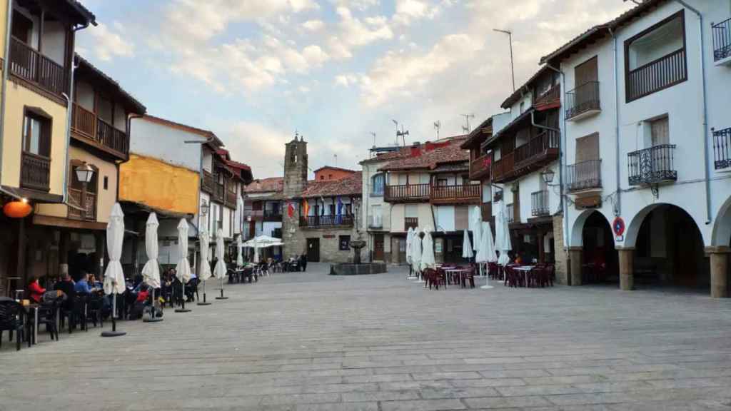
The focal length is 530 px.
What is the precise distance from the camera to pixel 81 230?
67.5ft

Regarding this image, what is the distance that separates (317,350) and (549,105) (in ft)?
63.0

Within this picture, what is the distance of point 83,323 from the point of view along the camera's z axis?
12.2 meters

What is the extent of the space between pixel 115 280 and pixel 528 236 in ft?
91.6

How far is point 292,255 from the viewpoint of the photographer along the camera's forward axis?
6053 centimetres

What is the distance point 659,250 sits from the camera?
964 inches

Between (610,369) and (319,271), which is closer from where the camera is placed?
(610,369)

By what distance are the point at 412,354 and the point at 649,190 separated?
13.9 metres

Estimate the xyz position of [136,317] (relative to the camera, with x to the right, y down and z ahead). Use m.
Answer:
(-6.05, 2.97, 14.07)

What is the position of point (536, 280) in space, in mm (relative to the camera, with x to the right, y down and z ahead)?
(7394, 3257, 23016)

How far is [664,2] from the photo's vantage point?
17.9m

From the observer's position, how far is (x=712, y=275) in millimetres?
16453

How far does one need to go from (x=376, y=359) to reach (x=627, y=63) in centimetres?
1706

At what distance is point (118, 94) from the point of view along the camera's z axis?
72.7 ft

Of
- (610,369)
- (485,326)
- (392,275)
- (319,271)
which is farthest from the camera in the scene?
(319,271)

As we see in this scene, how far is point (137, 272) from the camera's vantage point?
26.9m

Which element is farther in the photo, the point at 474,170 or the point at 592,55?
the point at 474,170

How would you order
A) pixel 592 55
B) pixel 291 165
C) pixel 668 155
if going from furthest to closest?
pixel 291 165
pixel 592 55
pixel 668 155

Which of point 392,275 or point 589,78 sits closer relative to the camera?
point 589,78

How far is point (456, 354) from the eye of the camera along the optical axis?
841 cm

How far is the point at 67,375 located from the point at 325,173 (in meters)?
72.1

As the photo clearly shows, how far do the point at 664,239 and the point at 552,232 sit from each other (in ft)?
17.4

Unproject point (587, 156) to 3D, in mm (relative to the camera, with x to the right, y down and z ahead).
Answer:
(9277, -2040, 22203)
